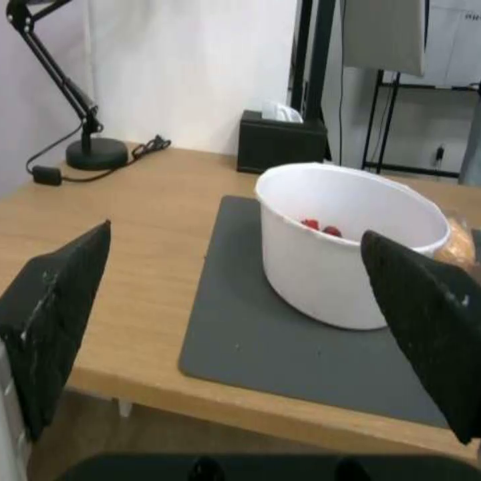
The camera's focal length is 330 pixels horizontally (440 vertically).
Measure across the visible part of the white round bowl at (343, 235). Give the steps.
Actual size ≈ 22.1 cm
Opposite edges: (316, 318), (365, 172)
Size in pixels = √((365 - 316)² + (318 - 172)²) = 154 px
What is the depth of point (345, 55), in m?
1.93
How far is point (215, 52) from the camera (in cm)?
84.0
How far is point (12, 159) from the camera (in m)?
1.01
